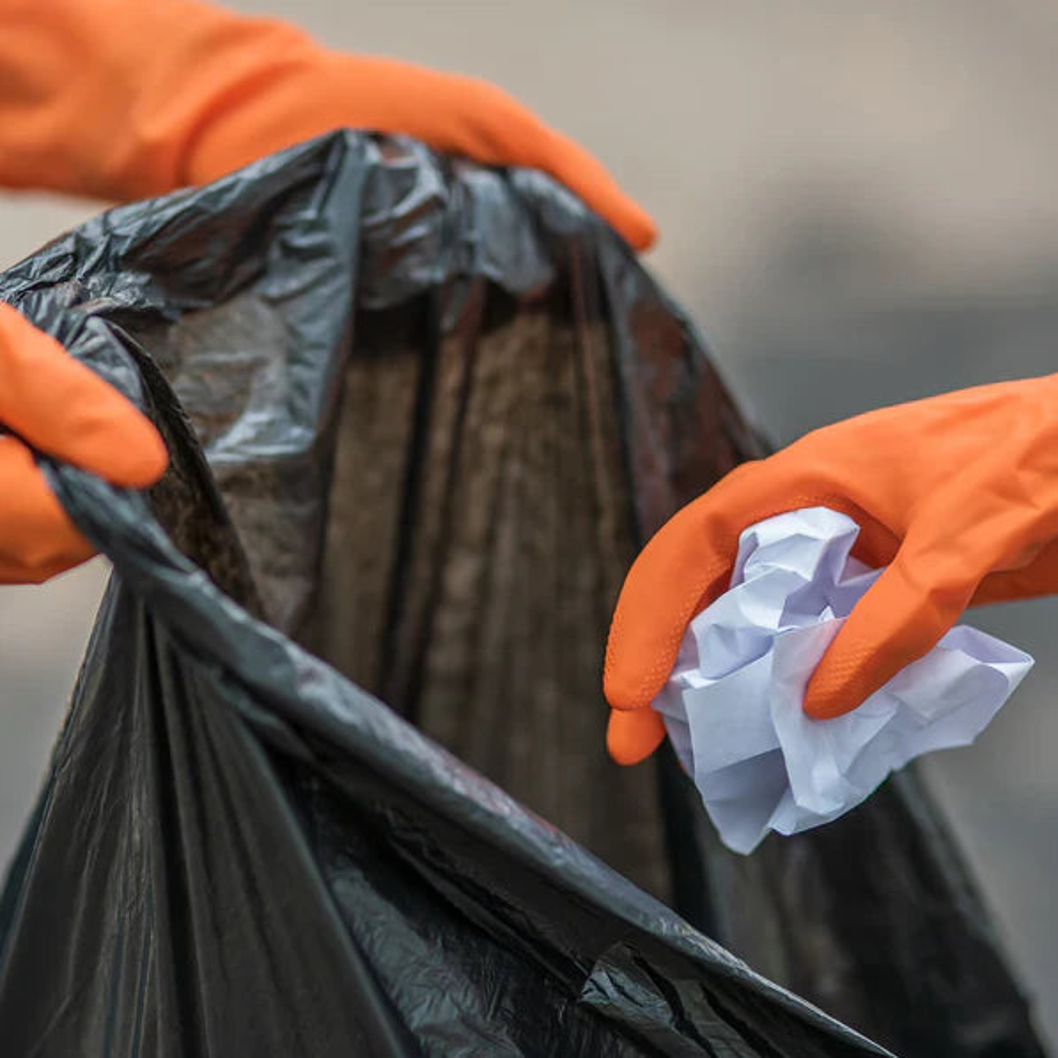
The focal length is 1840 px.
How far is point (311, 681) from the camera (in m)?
0.48
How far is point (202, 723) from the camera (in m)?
0.50
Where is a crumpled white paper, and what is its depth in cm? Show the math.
Position in the image: (775, 670)
Edge pixels: (665, 723), (1023, 653)
Size in the image = √((1023 - 665)² + (723 - 653)²) = 365 px
Physical size ≈ 10.5 cm
Distance = focal length × physical size / size in the image = 1840 × 10.5 / 365 = 52.9 cm
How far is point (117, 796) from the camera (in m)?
0.53
